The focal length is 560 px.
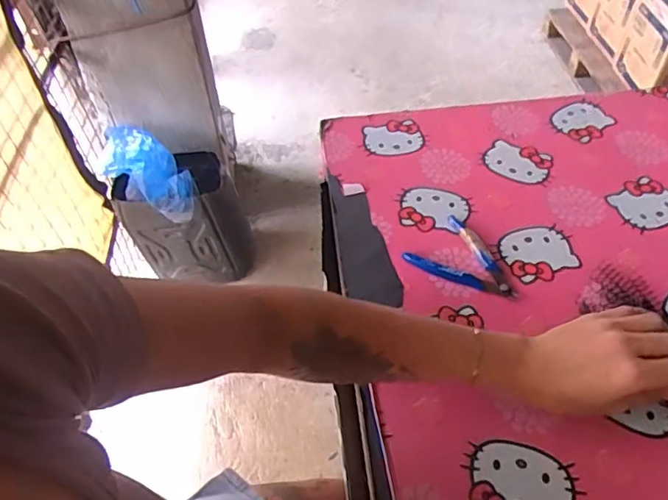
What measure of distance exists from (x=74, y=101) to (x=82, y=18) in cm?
22.0

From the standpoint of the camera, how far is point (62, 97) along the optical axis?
1.394 metres

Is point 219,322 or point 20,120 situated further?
point 20,120

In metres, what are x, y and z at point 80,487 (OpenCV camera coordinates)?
(-0.113, 0.106, 0.251)

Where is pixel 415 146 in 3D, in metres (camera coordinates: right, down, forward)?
(0.108, -0.137, 0.745)

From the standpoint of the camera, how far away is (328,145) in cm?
75.2

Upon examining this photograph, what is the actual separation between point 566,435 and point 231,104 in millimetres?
2213

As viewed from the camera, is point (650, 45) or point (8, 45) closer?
point (8, 45)

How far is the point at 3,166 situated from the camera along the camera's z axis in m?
1.074

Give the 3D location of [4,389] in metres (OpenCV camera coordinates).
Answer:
(-0.136, 0.058, 0.233)

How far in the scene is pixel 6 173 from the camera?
108.8 cm

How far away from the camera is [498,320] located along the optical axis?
562mm

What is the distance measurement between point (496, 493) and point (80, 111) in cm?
143.2

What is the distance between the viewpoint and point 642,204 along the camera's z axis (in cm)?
66.3

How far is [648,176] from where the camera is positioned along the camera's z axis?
2.268ft

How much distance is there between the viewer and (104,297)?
1.021 ft

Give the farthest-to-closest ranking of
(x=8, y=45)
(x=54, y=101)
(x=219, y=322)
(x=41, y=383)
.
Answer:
(x=54, y=101) → (x=8, y=45) → (x=219, y=322) → (x=41, y=383)

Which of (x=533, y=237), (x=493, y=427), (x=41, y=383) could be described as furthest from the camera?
(x=533, y=237)

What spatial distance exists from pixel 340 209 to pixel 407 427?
28.1 cm

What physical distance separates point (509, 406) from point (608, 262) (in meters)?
0.211

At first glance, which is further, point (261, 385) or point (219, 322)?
point (261, 385)

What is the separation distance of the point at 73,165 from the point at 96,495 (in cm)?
127.2

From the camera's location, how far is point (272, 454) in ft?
4.623
